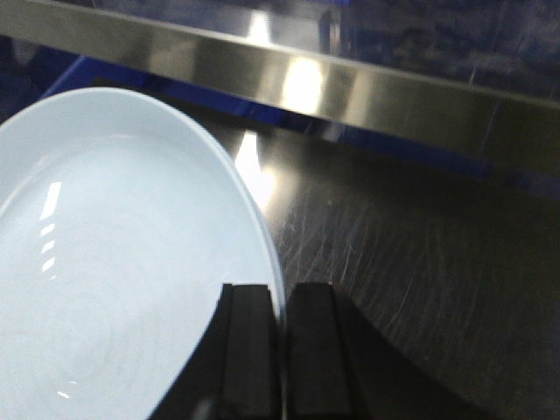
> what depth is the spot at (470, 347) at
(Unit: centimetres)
28.6 centimetres
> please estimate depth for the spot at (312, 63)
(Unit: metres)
0.317 metres
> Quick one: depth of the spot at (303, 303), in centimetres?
10.1 centimetres
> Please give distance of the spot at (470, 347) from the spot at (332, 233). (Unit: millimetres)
124 millimetres
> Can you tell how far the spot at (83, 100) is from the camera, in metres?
0.159 metres
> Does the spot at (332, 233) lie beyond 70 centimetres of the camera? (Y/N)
N
